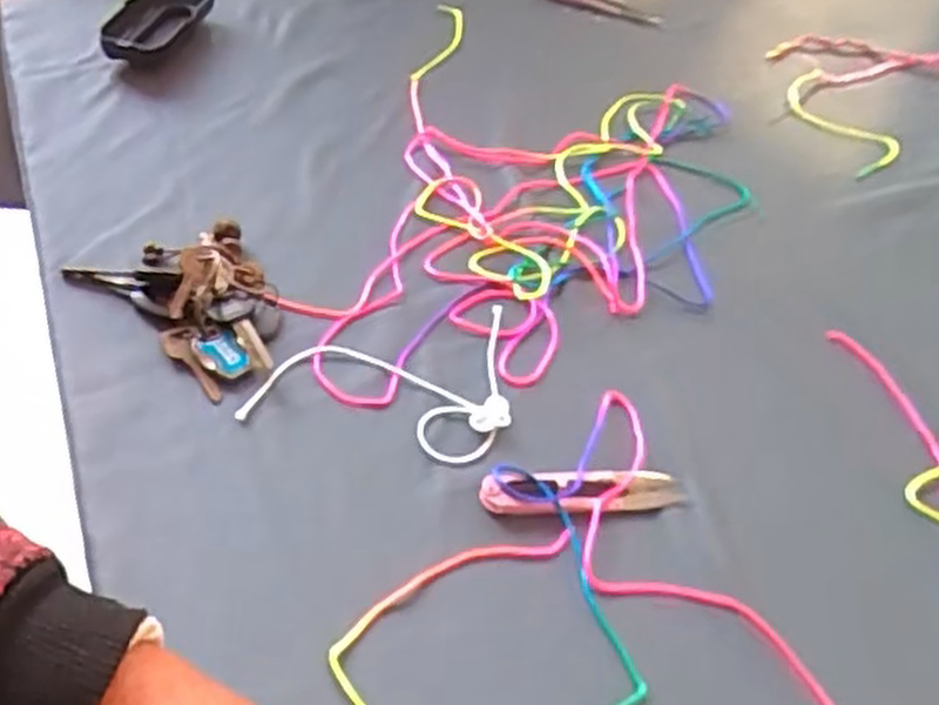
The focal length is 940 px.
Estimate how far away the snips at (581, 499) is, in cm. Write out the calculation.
Edge pixels: (478, 495), (679, 490)
Physical span ≈ 9.9 cm
Span in pixels = √((679 − 478)² + (495 − 490)²) = 201 px
Depth = focal length × physical span / span in pixels = 940 × 9.9 / 201 = 46.3 cm
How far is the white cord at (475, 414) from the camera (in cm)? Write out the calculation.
Edge pixels: (234, 417), (496, 358)
Physical span ≈ 14.6 cm
Span in pixels = √((496 − 234)² + (417 − 358)²) = 269 px
Depth = focal length × physical span / span in pixels = 940 × 14.6 / 269 = 51.0 cm
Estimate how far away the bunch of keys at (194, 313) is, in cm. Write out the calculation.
Edge pixels: (67, 280), (241, 228)
Physical span ≈ 10.3 cm
Span in pixels = √((241 − 67)² + (280 − 228)²) = 182 px
Depth = focal length × physical span / span in pixels = 940 × 10.3 / 182 = 53.2 cm
